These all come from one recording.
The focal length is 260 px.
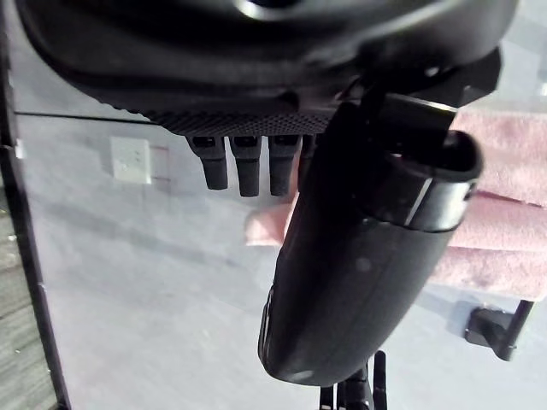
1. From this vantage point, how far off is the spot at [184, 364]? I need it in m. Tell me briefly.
0.621 m from the camera.
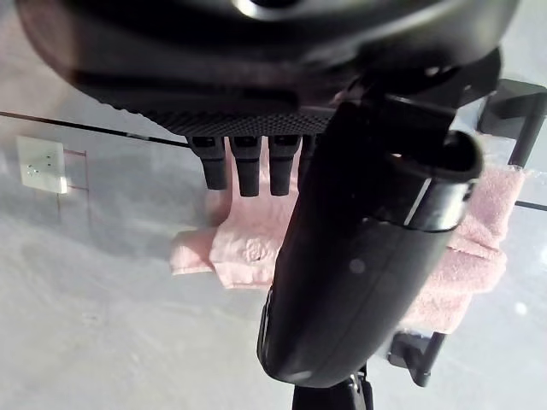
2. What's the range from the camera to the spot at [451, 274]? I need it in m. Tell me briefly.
Roughly 0.260 m from the viewpoint.
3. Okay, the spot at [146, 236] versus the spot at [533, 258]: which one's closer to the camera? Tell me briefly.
The spot at [533, 258] is the nearer one.
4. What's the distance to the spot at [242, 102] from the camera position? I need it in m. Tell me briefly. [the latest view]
About 0.061 m from the camera.
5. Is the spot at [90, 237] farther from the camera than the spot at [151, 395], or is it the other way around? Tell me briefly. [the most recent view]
The spot at [151, 395], it's more distant.
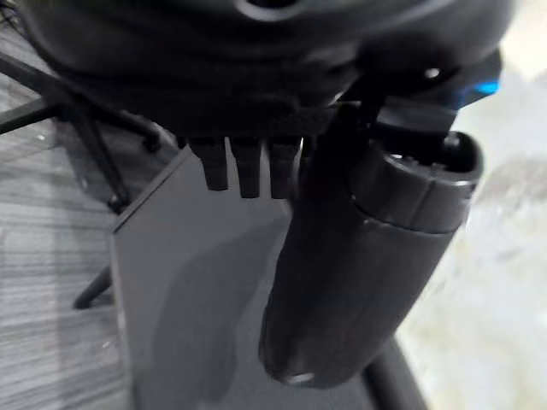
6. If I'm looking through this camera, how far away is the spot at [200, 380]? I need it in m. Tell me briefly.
Approximately 0.260 m.
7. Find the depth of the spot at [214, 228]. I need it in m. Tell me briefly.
I'd say 0.283 m.
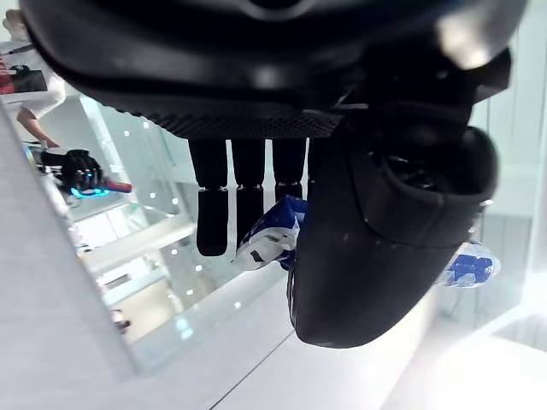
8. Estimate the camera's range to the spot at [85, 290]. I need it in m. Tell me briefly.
0.452 m, roughly.
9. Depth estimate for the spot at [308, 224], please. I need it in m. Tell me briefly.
Maybe 0.067 m.
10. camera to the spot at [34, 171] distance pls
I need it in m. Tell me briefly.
Somewhere near 0.379 m.
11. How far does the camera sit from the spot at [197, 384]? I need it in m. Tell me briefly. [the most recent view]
Estimated at 0.646 m.
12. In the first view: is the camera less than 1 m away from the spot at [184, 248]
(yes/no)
yes
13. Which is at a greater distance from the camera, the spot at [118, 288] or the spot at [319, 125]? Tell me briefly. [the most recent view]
The spot at [118, 288] is more distant.
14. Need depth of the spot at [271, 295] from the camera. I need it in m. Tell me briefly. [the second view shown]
That's 0.075 m.
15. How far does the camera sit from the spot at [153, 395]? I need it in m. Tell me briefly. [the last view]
Close to 0.571 m.
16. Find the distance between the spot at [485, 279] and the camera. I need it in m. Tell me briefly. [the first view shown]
I'd say 0.291 m.
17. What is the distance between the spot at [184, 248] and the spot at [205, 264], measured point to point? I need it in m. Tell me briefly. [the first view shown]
Roughly 0.054 m.
